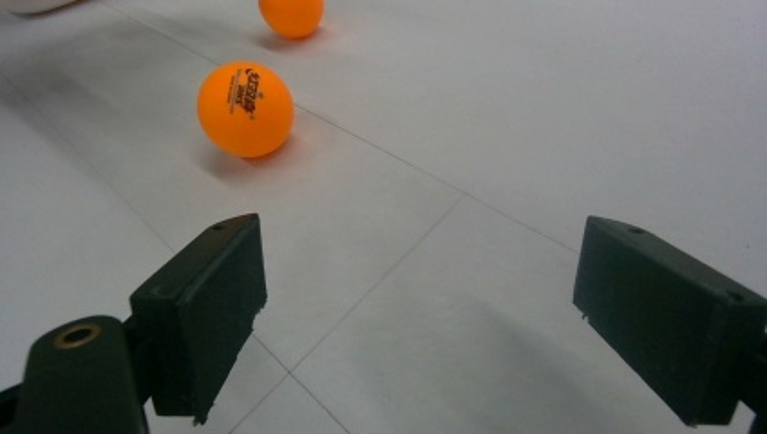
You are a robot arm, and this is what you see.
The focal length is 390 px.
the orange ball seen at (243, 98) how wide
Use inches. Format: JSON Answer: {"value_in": 1.5}
